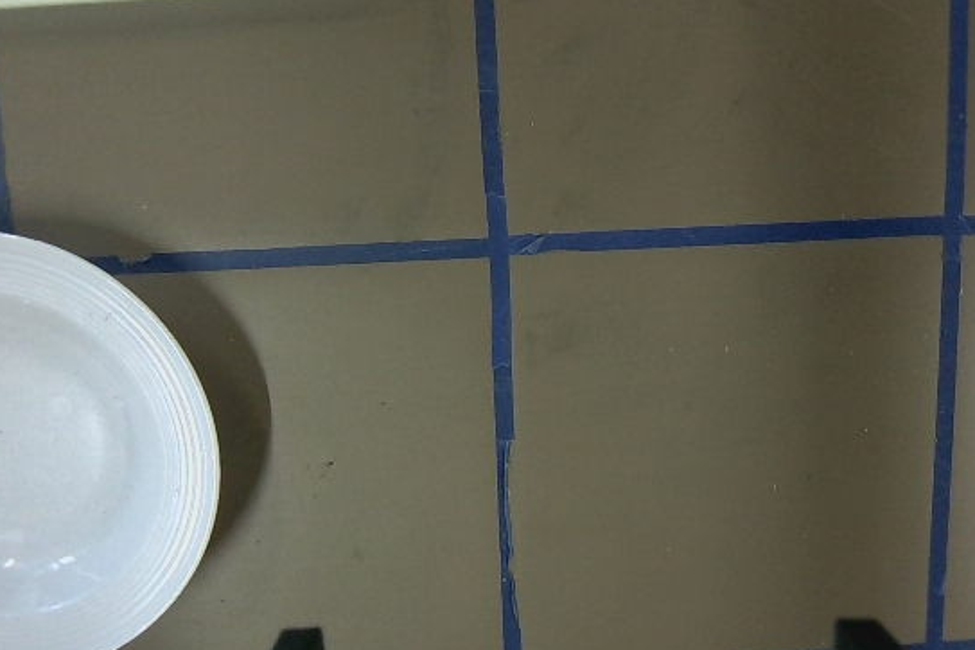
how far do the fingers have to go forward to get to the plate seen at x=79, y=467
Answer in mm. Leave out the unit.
266

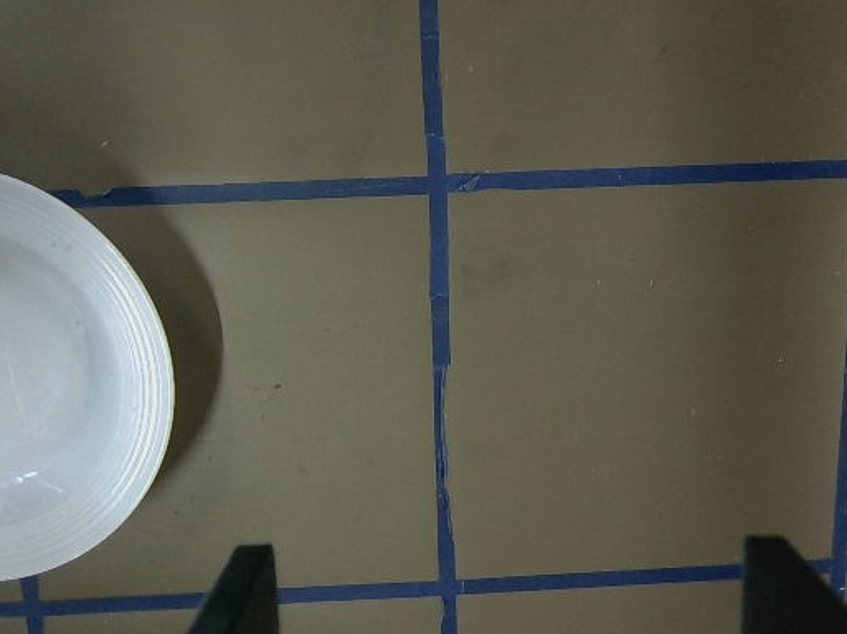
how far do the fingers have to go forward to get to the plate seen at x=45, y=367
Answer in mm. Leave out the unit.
259

